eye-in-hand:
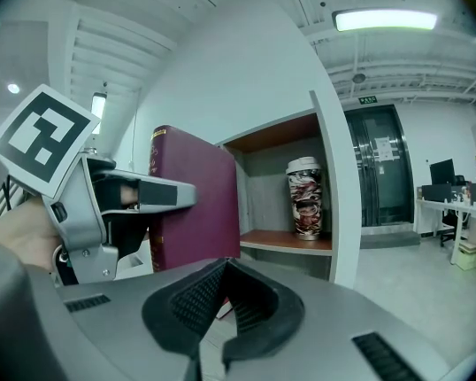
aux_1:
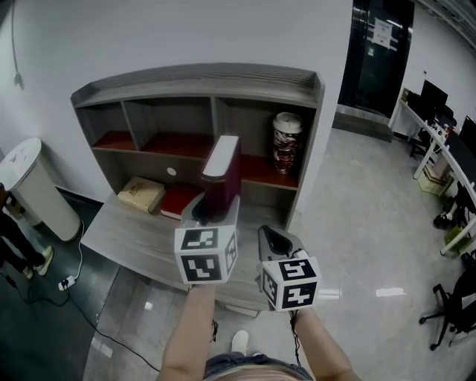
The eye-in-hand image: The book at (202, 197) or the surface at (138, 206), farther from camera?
The book at (202, 197) is the farther one.

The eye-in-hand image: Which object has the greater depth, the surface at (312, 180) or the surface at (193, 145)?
The surface at (312, 180) is the farther one.

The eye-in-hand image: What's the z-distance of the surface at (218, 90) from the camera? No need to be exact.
Depth: 0.55 meters.

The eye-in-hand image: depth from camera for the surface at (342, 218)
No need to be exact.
The surface at (342, 218) sits about 0.30 meters away.

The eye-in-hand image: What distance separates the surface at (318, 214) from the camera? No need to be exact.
Depth: 0.27 meters.

